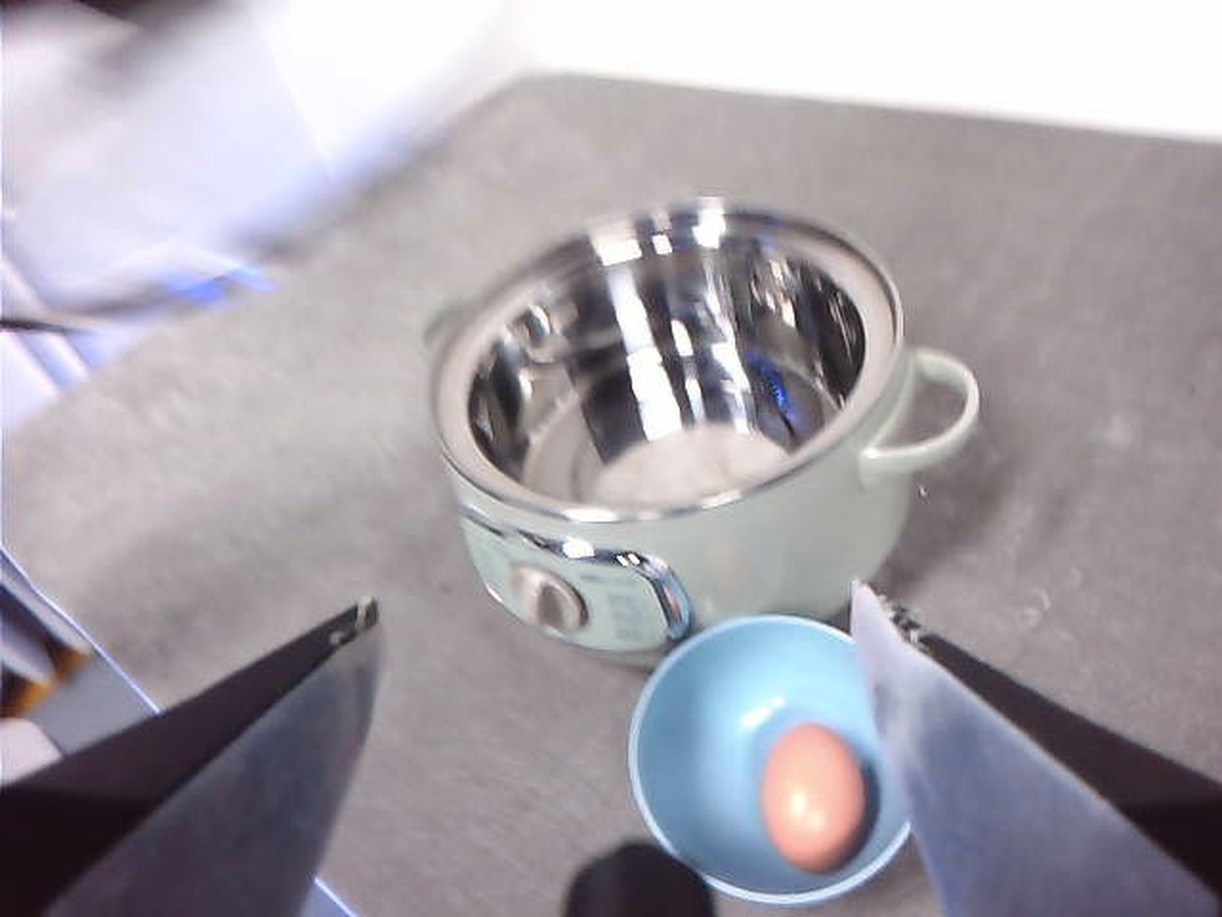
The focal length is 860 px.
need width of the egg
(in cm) 4.3 cm.
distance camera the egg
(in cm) 35.5 cm.
